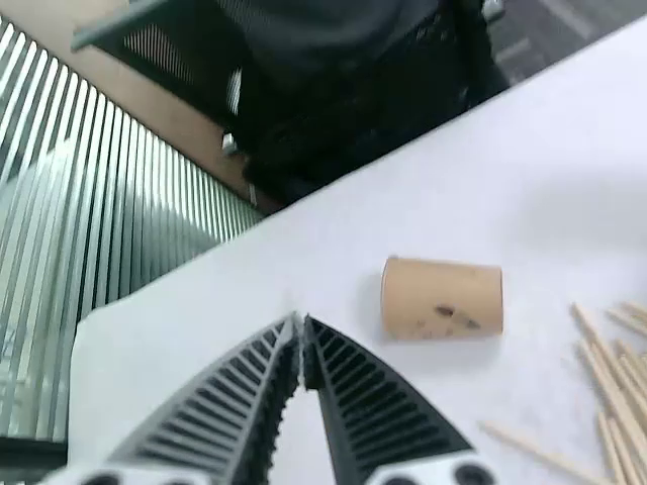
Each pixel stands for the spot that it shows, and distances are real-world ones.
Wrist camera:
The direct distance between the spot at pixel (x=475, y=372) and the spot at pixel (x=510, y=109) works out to 9.3 inches.
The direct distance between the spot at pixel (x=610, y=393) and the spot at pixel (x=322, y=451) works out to 8.3 inches.
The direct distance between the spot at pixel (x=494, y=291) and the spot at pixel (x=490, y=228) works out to 3.1 inches.
